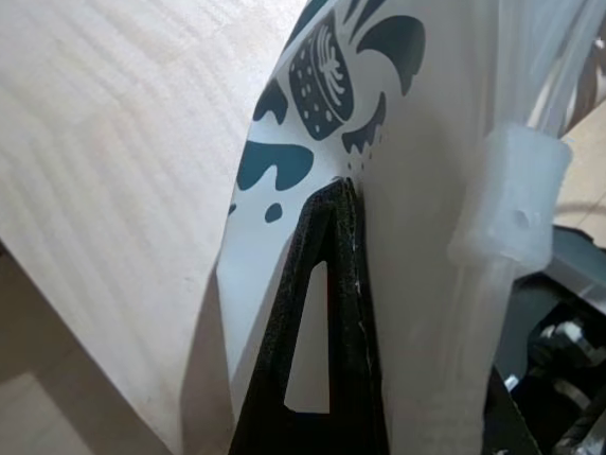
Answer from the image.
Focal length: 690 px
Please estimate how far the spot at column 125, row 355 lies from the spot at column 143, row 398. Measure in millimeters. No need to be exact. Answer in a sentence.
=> The spot at column 125, row 355 and the spot at column 143, row 398 are 17 mm apart.
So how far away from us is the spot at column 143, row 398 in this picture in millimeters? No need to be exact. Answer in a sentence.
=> The estimated depth of the spot at column 143, row 398 from the camera is 254 mm.
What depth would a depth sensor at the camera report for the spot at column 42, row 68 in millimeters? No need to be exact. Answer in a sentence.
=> The spot at column 42, row 68 lies at roughly 285 mm from the camera.
